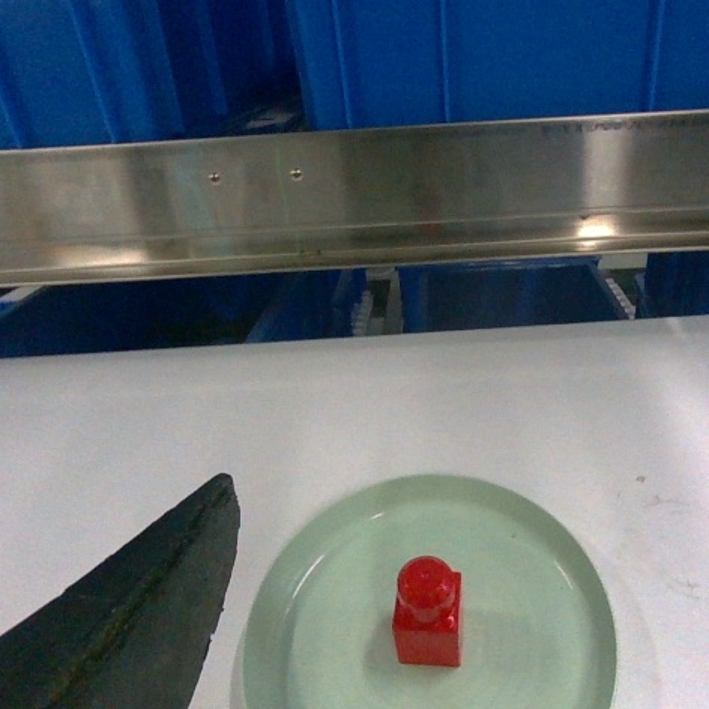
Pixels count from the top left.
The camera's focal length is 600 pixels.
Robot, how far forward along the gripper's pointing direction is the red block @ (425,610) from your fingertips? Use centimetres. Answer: 10.2 cm
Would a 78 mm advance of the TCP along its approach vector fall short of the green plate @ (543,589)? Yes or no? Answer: yes
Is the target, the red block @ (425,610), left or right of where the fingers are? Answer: left
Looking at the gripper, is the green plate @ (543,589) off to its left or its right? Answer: right
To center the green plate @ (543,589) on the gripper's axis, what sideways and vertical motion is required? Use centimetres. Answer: right by 5.0 cm; down by 19.9 cm
